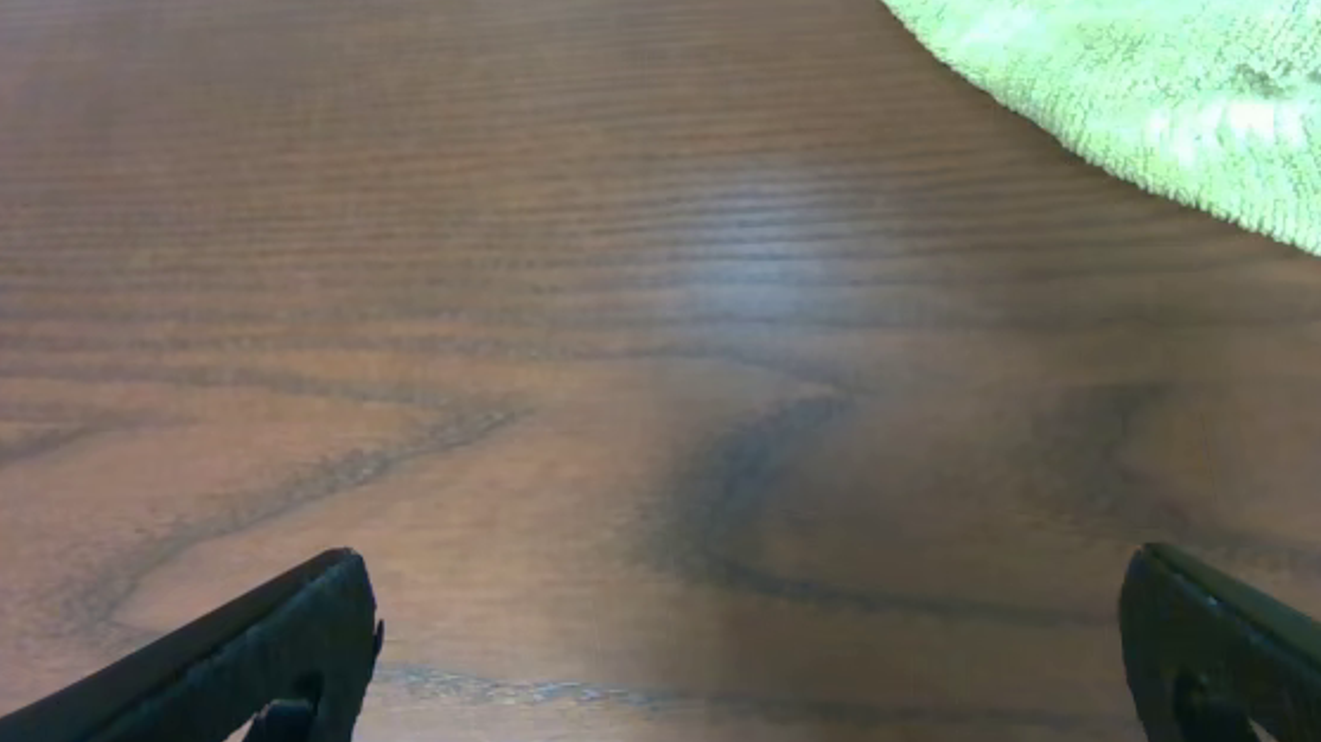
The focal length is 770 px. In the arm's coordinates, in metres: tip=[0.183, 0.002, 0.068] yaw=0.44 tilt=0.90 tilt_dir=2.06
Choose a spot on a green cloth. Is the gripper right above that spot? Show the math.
Green cloth: pixel (1246, 43)
Where the gripper would land: (759, 653)
Gap right in the image ~ 0.139 m
Gap up in the image ~ 0.158 m
Image right, in the arm's axes = (cos(yaw), sin(yaw)) = (cos(0.44), sin(0.44)) = (0.905, 0.426)
Image up, in the arm's axes = (-sin(yaw), cos(yaw)) = (-0.426, 0.905)
Move = gap right * image right + gap up * image up = 0.139 * (0.905, 0.426) + 0.158 * (-0.426, 0.905) = (0.058, 0.202) m
Target = tip + move = (0.183, 0.002) + (0.058, 0.202) = (0.241, 0.204) m
Length of the move = sqrt(0.058**2 + 0.202**2) = 0.210 m
Lined up (within 0.02 m)? 0.210 >= 0.02, so no
